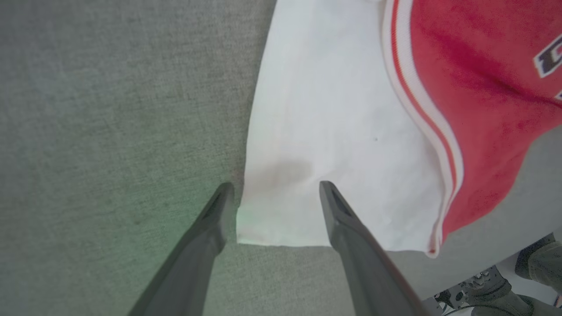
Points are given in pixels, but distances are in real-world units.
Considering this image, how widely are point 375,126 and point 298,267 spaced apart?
9.7 cm

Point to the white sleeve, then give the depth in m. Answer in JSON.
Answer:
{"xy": [342, 109], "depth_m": 0.118}

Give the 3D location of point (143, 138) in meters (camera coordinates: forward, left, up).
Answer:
(0.100, 0.064, 0.006)

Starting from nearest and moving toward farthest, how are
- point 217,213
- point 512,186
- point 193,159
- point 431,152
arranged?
point 217,213 < point 193,159 < point 431,152 < point 512,186

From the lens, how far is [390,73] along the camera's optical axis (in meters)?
0.118

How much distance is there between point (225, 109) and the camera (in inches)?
4.21

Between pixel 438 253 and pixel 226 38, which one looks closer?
pixel 226 38

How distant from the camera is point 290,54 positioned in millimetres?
106

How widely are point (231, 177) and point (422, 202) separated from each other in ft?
0.428

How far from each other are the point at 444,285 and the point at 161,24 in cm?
29.8

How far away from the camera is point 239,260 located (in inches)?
4.80

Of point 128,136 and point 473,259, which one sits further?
point 473,259

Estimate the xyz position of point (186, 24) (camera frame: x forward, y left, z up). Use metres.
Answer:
(0.098, 0.043, 0.059)

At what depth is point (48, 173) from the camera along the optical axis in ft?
0.304

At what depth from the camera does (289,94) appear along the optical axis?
11.0cm

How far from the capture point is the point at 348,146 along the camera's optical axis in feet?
0.404

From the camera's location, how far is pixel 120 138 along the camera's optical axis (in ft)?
0.321

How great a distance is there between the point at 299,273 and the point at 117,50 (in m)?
0.153
